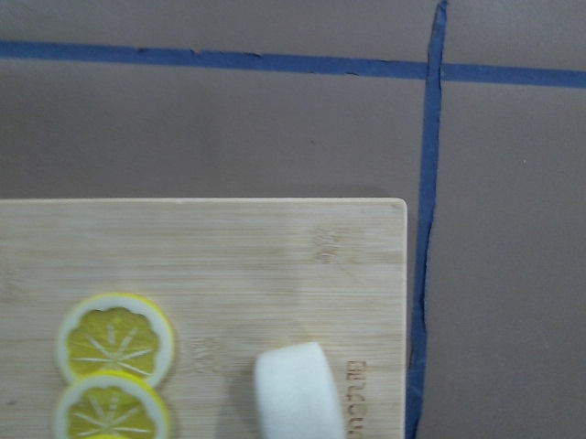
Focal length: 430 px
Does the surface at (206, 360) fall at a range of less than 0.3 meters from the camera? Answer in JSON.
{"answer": true}
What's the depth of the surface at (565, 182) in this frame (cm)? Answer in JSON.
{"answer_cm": 24.4}
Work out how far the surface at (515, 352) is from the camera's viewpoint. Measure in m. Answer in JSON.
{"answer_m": 0.244}
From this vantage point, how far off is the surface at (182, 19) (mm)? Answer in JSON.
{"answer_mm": 233}
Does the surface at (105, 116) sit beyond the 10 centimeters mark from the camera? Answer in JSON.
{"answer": true}
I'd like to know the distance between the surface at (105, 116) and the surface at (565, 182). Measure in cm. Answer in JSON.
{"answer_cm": 26.1}
